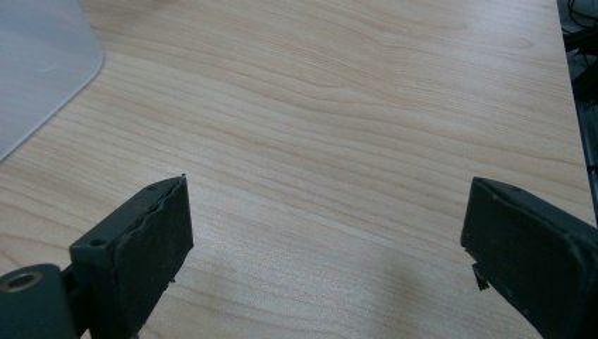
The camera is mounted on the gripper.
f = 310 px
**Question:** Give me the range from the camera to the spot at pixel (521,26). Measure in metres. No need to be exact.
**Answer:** Roughly 0.21 metres from the viewpoint.

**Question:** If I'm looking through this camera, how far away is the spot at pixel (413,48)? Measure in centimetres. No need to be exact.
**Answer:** Around 19 centimetres.

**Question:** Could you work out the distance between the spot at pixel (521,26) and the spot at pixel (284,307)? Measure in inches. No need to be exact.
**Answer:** Around 10 inches.

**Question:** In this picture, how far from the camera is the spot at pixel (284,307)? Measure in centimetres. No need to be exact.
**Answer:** 11 centimetres or so.

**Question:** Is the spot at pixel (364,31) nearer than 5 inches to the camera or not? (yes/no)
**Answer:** No

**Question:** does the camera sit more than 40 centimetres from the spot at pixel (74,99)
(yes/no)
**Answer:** No

